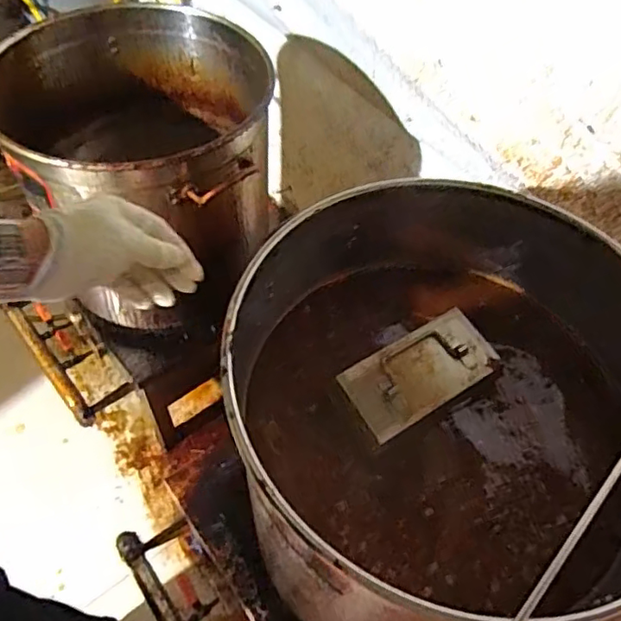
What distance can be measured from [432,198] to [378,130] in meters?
0.62

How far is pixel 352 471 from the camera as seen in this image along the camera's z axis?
68.7 centimetres

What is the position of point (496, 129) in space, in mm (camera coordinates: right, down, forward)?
(331, -322, 998)

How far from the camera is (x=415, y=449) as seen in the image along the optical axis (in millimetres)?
701

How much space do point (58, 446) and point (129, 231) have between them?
1209 millimetres

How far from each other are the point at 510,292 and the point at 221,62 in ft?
2.34

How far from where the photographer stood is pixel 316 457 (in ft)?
2.30

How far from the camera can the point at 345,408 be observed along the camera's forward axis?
0.74m

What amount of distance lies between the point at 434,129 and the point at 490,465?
70.7 centimetres

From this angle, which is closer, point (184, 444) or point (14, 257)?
point (14, 257)

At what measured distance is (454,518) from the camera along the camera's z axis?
2.162ft

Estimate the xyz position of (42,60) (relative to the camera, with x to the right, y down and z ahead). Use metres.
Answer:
(-0.490, -0.459, 1.055)

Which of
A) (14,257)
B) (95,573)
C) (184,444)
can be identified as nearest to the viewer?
(14,257)

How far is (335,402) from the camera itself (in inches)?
29.25

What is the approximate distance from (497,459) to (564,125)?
568 millimetres

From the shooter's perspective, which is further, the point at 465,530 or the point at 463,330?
the point at 463,330

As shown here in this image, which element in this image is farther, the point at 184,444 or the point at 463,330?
the point at 184,444

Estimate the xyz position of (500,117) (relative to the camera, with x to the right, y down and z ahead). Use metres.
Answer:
(0.336, -0.340, 0.987)

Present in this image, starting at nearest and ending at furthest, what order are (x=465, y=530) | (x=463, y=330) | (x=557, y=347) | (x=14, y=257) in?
1. (x=14, y=257)
2. (x=465, y=530)
3. (x=463, y=330)
4. (x=557, y=347)

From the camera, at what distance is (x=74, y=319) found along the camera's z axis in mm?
1319

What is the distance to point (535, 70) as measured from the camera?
918 millimetres

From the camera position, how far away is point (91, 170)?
824 millimetres

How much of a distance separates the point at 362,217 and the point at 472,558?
1.424ft
